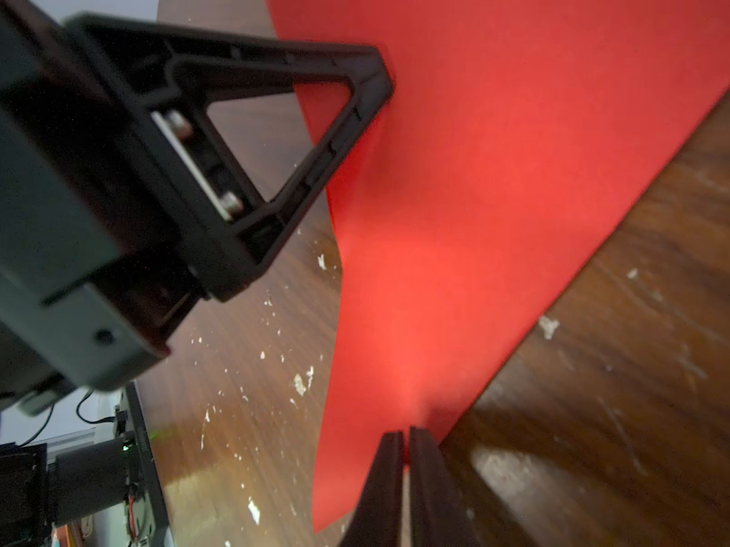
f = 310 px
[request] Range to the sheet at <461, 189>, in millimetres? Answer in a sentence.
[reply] The sheet at <461, 189> lies at roughly 93 millimetres from the camera.
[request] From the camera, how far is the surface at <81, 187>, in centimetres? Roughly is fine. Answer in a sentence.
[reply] In camera coordinates, the surface at <81, 187> has a depth of 6 centimetres.
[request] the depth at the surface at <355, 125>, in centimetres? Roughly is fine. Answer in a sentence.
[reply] The camera is separated from the surface at <355, 125> by 11 centimetres.
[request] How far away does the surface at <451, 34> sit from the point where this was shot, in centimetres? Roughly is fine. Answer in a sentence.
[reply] The surface at <451, 34> lies at roughly 10 centimetres from the camera.
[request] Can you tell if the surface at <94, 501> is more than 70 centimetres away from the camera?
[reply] Nope
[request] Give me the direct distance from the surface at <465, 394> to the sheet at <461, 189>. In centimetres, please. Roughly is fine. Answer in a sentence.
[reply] The estimated distance from the sheet at <461, 189> to the surface at <465, 394> is 6 centimetres.
